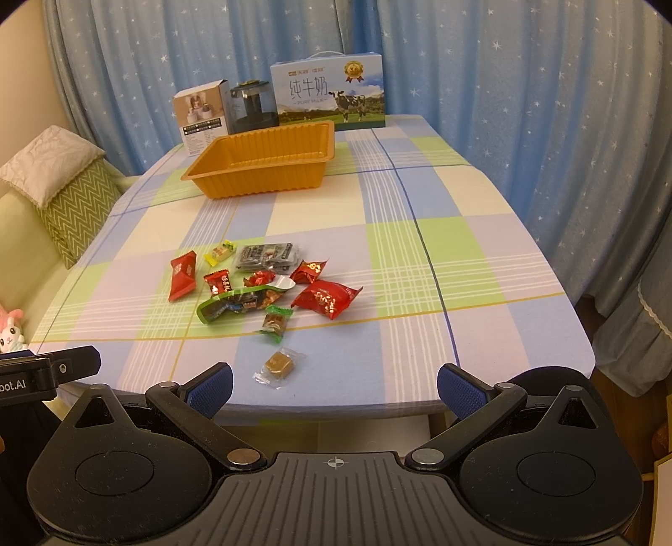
### how far away is the point at (x=407, y=117) from the camera in this shot
Somewhere near 31.9 inches.

### Quick one: depth of the point at (x=528, y=181)?
About 37.2 inches.

### More than 32 inches between the camera and the point at (x=389, y=212)?
No

### Is the gap between the camera and the point at (x=221, y=345) smaller than 5 inches?
No

### the point at (x=397, y=165) further from lens than the point at (x=526, y=141)
No

### What's the as-the-crow-flies distance from the point at (x=227, y=281) to the point at (x=526, y=141)?
Around 40.2 inches.

### Could you check if the point at (x=227, y=281) is closer to the camera than 6 inches?
No

### Between the point at (x=389, y=212) and the point at (x=528, y=181), what's the distance?
Around 33.0 inches, point to point.

